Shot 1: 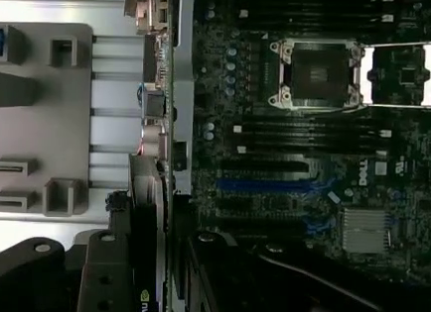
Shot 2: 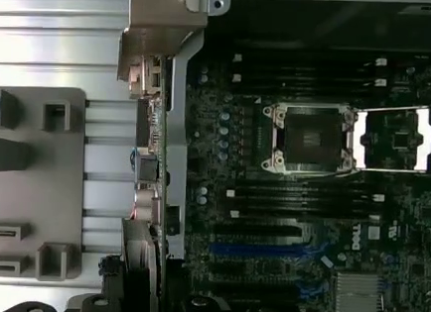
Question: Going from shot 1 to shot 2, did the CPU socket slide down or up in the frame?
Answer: down

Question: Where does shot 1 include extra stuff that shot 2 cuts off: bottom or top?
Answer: bottom

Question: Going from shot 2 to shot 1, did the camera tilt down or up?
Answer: down

